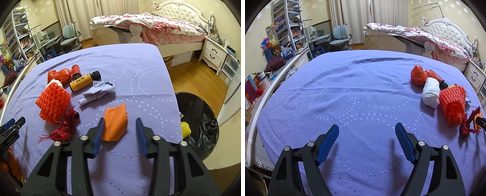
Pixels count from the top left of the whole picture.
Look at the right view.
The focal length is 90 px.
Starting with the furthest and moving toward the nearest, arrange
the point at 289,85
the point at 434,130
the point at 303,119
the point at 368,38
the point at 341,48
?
the point at 341,48 > the point at 368,38 > the point at 289,85 > the point at 303,119 > the point at 434,130

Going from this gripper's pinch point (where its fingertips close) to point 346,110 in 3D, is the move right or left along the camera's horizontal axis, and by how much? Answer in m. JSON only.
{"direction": "left", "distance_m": 0.035}

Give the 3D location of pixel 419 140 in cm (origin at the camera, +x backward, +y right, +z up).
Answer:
(-11.4, 8.2, -5.9)

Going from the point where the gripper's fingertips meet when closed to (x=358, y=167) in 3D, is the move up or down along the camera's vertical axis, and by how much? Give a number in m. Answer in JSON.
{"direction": "down", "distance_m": 0.051}

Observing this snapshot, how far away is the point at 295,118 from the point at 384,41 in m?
1.429

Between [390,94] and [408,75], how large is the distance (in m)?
0.094

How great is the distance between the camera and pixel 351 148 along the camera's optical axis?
0.384ft

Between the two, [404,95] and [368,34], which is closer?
[404,95]

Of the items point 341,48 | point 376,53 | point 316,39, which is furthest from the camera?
point 341,48

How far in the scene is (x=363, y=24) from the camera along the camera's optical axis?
1995 millimetres

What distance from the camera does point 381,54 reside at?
0.332 meters

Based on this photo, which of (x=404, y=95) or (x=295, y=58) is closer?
(x=404, y=95)

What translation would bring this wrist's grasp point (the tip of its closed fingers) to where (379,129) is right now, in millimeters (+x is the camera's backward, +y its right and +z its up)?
(-4, 19, -8)

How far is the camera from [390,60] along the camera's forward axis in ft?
0.950

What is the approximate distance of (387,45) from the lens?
111.8 cm

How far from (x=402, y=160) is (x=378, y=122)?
70 millimetres

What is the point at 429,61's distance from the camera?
0.290 m

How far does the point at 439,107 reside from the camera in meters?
0.148

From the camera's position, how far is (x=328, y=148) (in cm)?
7.8

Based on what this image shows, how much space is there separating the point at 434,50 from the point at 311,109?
866 mm

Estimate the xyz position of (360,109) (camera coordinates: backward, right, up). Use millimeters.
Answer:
(-162, -10, -13)

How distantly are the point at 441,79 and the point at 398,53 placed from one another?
221 mm

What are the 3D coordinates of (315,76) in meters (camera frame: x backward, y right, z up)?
(-0.252, -0.159, 0.078)

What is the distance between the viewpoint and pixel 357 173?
93mm

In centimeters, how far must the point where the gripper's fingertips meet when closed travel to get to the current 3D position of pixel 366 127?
1.0
